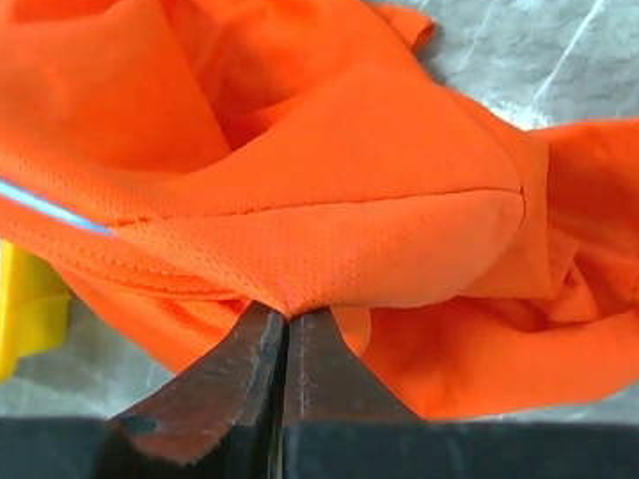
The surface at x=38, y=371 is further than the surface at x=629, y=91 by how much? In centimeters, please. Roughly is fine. 17cm
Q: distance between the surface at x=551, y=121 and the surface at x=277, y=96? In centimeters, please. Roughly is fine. 13cm
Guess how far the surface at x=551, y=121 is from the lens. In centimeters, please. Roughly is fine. 32cm
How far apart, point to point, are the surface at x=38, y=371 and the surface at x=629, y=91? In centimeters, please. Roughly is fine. 39cm
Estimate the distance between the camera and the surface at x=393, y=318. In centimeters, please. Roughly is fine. 29cm
